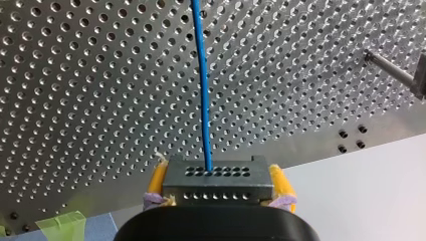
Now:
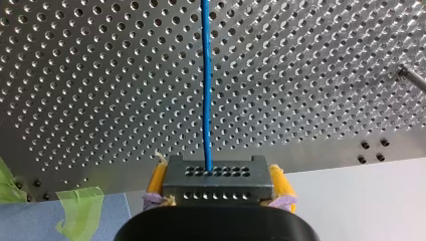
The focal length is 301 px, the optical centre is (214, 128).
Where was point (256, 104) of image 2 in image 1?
[242, 104]
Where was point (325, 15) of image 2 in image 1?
[298, 5]
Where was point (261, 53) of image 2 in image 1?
[240, 51]
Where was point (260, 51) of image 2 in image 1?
[238, 49]
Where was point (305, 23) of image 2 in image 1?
[280, 16]
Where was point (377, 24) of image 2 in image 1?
[351, 8]
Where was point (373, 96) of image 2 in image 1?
[357, 81]
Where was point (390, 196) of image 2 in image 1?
[380, 180]
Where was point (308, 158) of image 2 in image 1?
[298, 152]
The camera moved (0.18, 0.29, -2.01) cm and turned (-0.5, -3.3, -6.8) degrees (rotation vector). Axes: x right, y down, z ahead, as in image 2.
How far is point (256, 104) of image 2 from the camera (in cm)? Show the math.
In image 1: (242, 104)
Lens distortion: small
Without the rotation = (242, 104) rotated by (0.5, 3.3, 6.8) degrees = (262, 106)
Shift in x = 262 - 256 = 6 px, too small to triangulate
Depth by eye: about 40.5 cm
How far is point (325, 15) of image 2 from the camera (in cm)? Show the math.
In image 1: (298, 5)
Lens distortion: small
Without the rotation = (298, 5) rotated by (0.5, 3.3, 6.8) degrees = (332, 12)
Shift in x = 332 - 325 = 7 px, too small to triangulate
Depth by eye: about 34.0 cm
